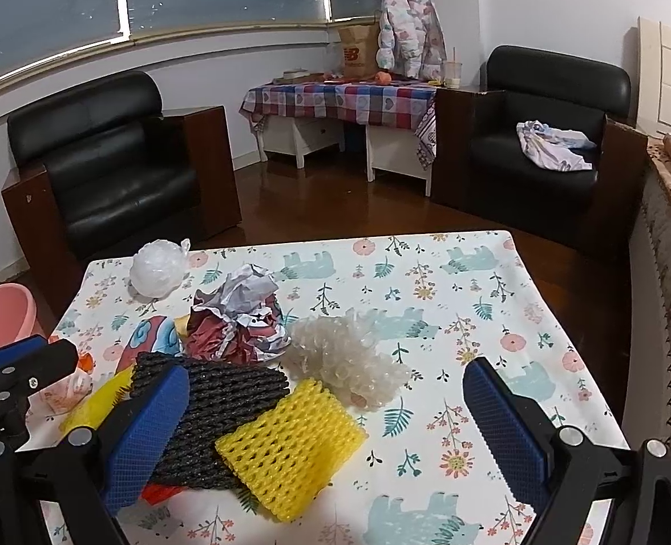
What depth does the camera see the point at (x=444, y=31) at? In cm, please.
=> approximately 160 centimetres
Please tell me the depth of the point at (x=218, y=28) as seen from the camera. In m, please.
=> approximately 1.62 metres
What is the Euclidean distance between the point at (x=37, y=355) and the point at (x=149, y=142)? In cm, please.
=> approximately 159 centimetres
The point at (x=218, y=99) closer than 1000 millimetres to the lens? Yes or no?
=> no
